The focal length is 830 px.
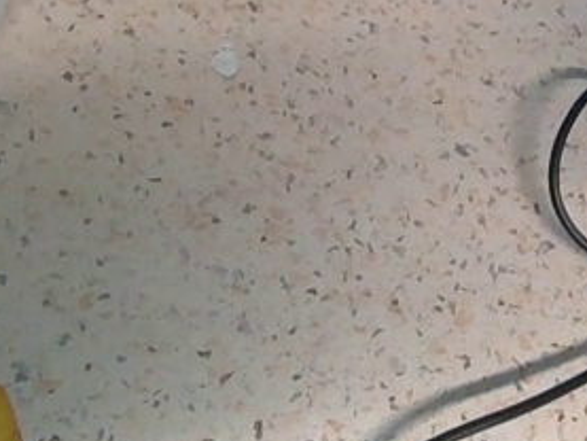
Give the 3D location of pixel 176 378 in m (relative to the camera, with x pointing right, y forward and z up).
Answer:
(-0.026, 0.201, -0.036)

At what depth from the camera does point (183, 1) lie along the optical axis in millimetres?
225

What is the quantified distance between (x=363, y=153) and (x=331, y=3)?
4.7cm

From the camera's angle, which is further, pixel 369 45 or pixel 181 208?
pixel 369 45

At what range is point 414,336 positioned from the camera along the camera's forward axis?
0.725ft

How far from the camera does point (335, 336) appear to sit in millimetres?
215

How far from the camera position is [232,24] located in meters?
0.228

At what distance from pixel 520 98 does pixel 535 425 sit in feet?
0.320

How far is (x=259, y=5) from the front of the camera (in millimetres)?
232

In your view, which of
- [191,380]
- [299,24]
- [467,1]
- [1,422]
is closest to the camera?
[1,422]

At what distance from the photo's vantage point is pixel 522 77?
0.833 feet

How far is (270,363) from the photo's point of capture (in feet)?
0.683

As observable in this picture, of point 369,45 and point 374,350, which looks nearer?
point 374,350

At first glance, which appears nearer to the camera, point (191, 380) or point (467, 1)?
point (191, 380)

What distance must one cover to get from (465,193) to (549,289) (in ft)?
0.123

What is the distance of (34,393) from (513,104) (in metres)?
0.155

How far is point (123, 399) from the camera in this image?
0.197m

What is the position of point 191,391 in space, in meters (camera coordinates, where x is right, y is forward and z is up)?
(-0.023, 0.202, -0.039)

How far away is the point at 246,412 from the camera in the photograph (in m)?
0.204

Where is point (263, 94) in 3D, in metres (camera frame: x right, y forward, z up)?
(-0.008, 0.226, 0.034)

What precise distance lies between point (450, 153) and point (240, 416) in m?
0.094

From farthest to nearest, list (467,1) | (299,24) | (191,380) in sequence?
(467,1) > (299,24) > (191,380)
